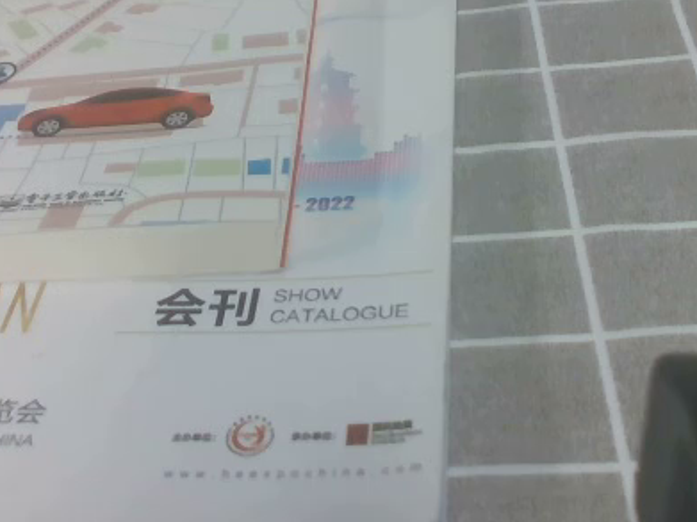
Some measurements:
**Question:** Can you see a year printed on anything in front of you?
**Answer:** Yes, 2022

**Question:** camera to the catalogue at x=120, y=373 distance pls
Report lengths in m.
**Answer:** 0.271 m

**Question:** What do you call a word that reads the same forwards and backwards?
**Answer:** A palindrome

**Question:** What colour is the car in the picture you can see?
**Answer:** Orange-red

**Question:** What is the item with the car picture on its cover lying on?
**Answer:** It is lying on top of the show catalogue.

